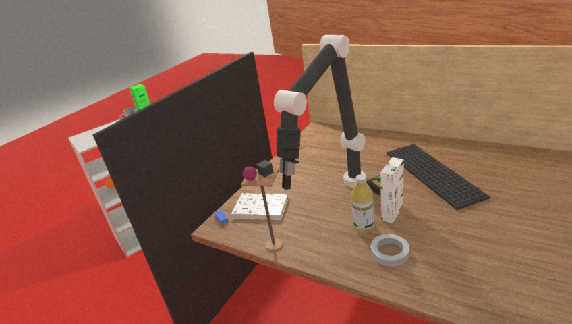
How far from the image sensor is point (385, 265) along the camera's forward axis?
1.13 metres

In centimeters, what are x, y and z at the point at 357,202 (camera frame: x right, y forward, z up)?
(22.1, 120.5, -12.5)

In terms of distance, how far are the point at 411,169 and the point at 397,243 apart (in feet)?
1.36

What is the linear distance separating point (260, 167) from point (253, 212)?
0.33 metres

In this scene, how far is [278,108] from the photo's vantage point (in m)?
1.09

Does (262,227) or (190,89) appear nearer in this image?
(262,227)

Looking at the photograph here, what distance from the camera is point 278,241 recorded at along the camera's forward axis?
4.172 feet

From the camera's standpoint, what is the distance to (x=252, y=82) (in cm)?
206.7

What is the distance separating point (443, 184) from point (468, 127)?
391 millimetres

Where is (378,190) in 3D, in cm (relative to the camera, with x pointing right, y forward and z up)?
(33.0, 140.9, -10.3)

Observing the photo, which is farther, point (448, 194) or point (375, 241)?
point (448, 194)

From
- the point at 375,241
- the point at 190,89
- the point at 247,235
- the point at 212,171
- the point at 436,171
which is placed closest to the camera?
the point at 375,241

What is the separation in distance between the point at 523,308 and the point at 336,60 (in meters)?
0.82

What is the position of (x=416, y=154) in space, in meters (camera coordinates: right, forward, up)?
(0.528, 1.590, 0.029)

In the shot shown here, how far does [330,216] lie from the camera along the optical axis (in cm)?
135.6

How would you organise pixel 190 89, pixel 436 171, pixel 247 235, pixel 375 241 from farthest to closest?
1. pixel 190 89
2. pixel 436 171
3. pixel 247 235
4. pixel 375 241

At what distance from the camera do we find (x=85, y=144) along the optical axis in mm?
2292

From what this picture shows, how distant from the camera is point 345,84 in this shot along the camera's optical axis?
1251mm

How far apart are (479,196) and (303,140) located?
825 millimetres

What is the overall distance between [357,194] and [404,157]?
18.92 inches

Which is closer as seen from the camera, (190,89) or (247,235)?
(247,235)

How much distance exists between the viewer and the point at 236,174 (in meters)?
2.07

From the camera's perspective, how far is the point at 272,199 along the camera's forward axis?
1.45m
